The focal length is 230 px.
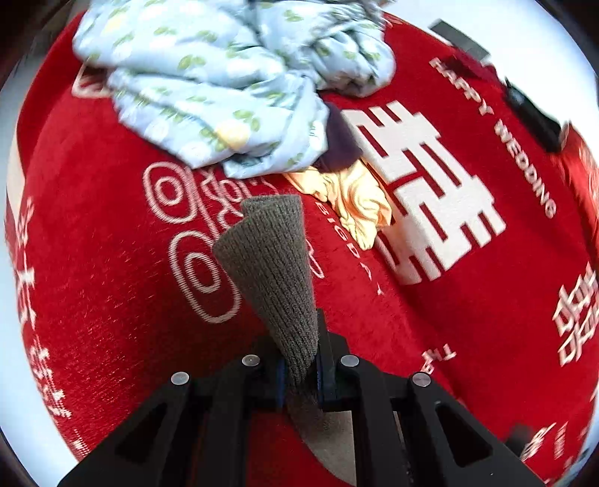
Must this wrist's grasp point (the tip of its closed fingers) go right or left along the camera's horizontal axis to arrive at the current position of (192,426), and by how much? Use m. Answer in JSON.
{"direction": "left", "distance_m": 0.036}

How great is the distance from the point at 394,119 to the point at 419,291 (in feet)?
1.172

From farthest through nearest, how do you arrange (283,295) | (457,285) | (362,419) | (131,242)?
(457,285) → (131,242) → (283,295) → (362,419)

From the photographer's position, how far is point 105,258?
11.9 centimetres

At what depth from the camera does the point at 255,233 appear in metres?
0.073

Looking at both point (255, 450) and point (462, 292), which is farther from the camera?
point (462, 292)

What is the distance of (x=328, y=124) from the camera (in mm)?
323

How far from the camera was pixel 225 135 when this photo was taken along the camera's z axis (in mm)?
192

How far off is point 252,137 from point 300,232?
0.177 m

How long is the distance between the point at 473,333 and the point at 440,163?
0.347 m

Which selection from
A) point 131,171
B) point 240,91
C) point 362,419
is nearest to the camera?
point 362,419

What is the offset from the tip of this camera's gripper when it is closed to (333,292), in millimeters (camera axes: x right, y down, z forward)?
(38, 8, 133)

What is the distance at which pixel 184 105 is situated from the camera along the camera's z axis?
173 millimetres

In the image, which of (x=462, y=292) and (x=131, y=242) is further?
(x=462, y=292)

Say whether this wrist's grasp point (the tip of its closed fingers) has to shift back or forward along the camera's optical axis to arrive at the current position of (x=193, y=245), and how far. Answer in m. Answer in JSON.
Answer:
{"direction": "forward", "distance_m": 0.040}

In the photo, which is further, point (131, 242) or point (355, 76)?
point (355, 76)

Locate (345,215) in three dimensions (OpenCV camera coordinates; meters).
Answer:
(0.081, -0.072, 0.411)

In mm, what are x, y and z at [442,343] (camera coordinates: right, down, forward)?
(299, 186, 397)

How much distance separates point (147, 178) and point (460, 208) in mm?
488

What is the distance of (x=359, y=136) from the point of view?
0.371 meters

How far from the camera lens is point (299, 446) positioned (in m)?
0.132

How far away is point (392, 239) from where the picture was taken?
1.358 feet

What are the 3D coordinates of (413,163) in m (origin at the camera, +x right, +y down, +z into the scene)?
(0.216, -0.177, 0.380)

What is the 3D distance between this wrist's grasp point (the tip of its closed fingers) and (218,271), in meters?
0.082

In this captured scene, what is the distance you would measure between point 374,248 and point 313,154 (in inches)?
10.20

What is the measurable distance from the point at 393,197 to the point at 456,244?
0.489 ft

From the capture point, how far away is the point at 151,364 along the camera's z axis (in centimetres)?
11.0
